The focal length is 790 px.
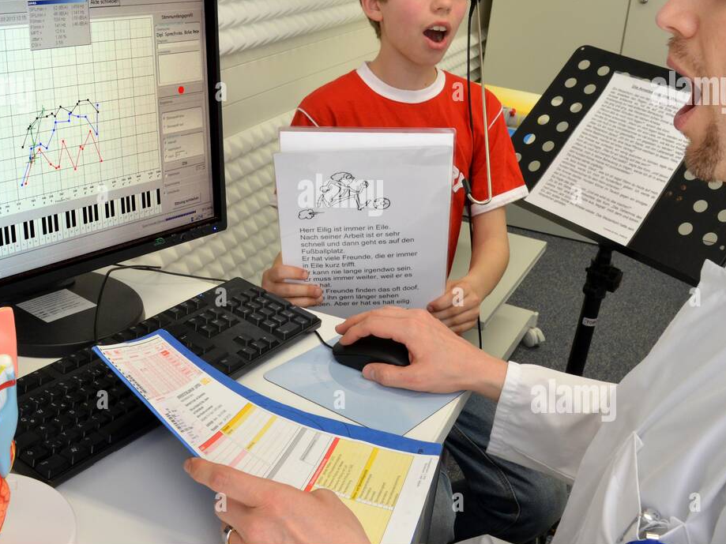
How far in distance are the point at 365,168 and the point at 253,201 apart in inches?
36.5

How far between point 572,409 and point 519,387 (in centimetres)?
8

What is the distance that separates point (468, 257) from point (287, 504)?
1376 millimetres

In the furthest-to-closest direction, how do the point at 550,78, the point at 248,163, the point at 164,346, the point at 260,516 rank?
the point at 550,78
the point at 248,163
the point at 164,346
the point at 260,516

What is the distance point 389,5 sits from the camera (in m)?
1.65

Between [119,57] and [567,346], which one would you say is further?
[567,346]

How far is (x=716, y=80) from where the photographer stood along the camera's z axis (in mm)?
889

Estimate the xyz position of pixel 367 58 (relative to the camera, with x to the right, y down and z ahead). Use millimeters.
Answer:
(15, -692, 2514)

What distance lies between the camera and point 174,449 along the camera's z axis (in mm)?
844

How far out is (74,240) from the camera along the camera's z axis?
40.8 inches

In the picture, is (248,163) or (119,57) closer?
(119,57)

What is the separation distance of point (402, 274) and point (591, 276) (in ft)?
2.11

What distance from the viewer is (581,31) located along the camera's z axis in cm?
348

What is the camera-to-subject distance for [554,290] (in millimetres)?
3304

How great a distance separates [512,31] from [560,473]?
283cm

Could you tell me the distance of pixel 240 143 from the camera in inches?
73.2

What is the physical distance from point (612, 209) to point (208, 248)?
0.90m

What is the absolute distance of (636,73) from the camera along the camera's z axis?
162 cm

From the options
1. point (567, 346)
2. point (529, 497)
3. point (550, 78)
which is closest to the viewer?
point (529, 497)

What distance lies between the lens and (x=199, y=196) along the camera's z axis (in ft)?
3.90

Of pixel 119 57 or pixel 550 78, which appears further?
pixel 550 78

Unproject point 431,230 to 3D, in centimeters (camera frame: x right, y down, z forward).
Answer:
(10, -6, 120)

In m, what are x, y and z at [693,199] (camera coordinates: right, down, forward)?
(0.61, -0.14, 1.47)
